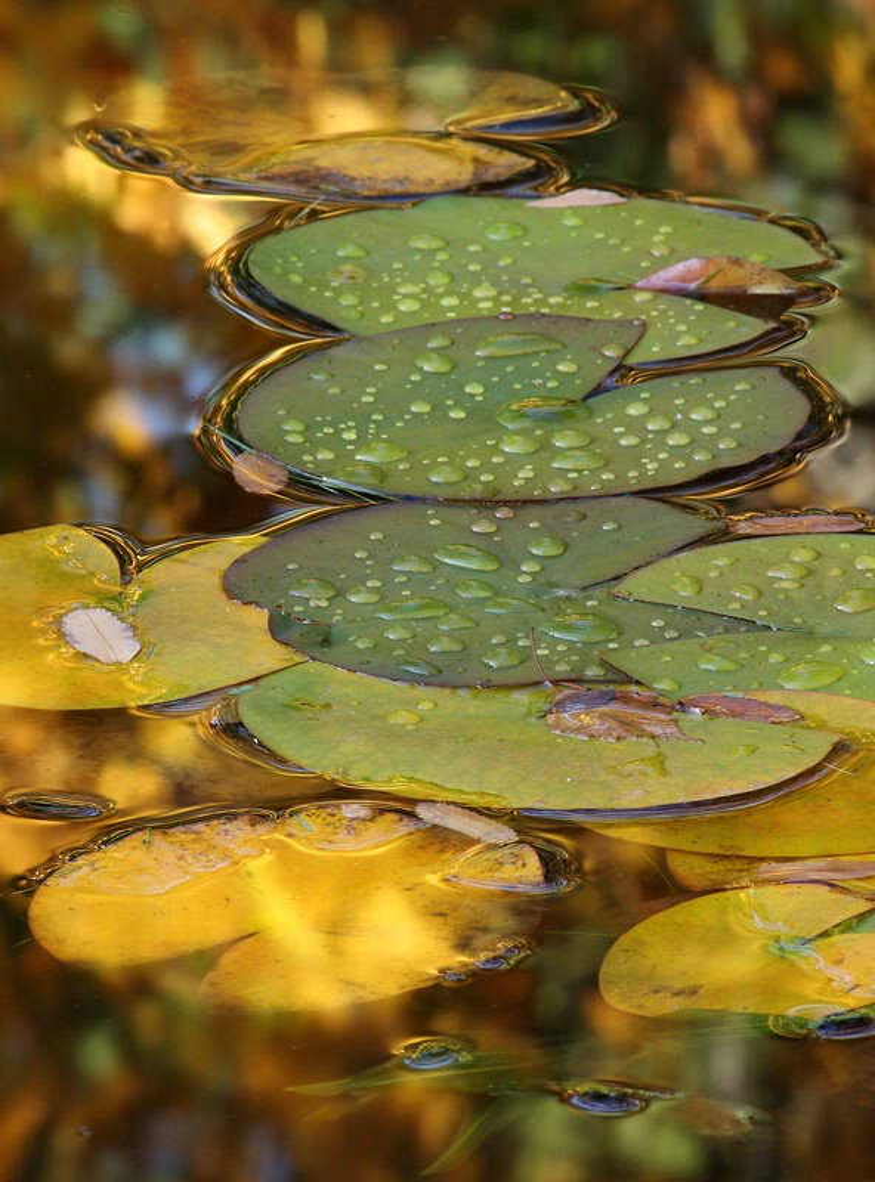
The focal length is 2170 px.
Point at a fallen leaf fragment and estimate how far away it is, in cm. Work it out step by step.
Position in the image: (101, 636)
Edge pixels: (64, 618), (138, 652)
Size in pixels = √((138 - 64)² + (652 - 618)²) = 81 px
Real size ≈ 2.3 cm
Depth = focal length · real size / size in pixels = 2170 · 2.3 / 81 = 61.6 cm
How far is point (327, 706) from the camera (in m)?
0.60
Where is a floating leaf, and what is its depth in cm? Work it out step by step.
Position in the image: (515, 414)
Edge pixels: (213, 410), (829, 418)
Size in pixels = √((829 - 213)² + (418 - 410)²) = 616 px
Real size ≈ 20.7 cm
Depth = focal length · real size / size in pixels = 2170 · 20.7 / 616 = 72.9 cm
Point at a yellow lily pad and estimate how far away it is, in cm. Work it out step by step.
Position in the image: (294, 902)
Edge pixels: (33, 906), (534, 902)
Size in pixels = √((534 - 33)² + (906 - 902)²) = 501 px
Real size ≈ 12.5 cm
Depth = focal length · real size / size in pixels = 2170 · 12.5 / 501 = 54.1 cm
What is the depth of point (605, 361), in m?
0.76
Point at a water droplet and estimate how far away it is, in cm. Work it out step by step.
Position in the image: (516, 344)
Edge pixels: (475, 347), (563, 342)
Size in pixels = √((563 - 475)² + (347 - 342)²) = 88 px
Real size ≈ 3.2 cm
Depth = focal length · real size / size in pixels = 2170 · 3.2 / 88 = 78.9 cm
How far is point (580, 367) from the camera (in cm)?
75.5
